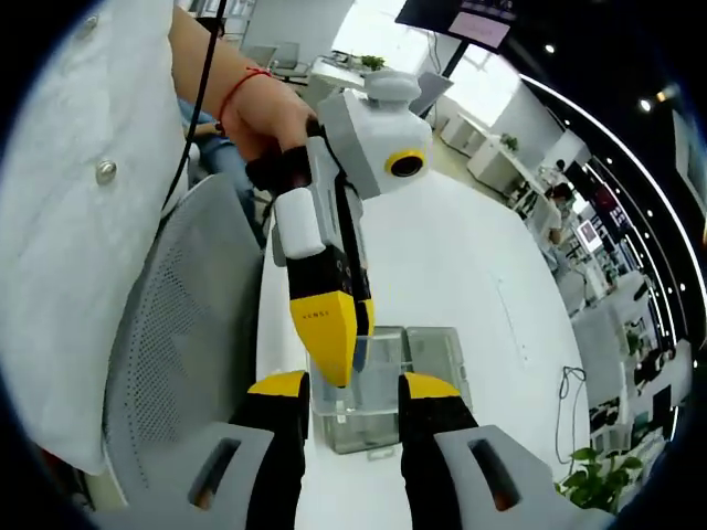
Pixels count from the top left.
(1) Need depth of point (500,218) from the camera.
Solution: 0.860 meters
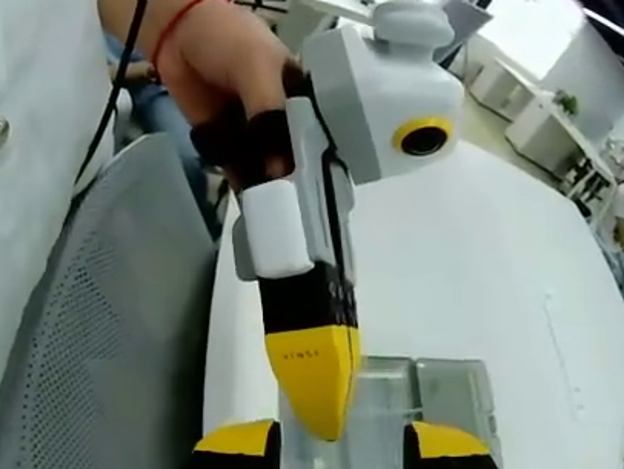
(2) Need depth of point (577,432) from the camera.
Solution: 0.332 meters
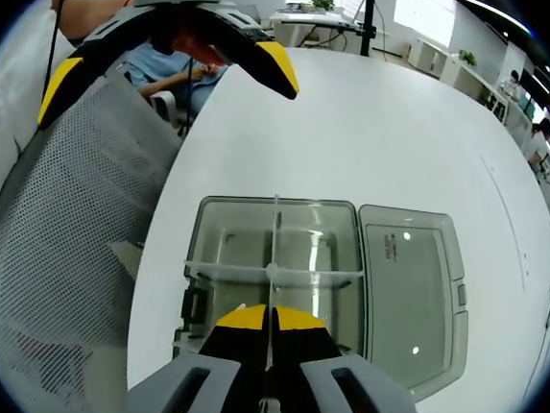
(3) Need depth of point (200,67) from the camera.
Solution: 0.813 meters
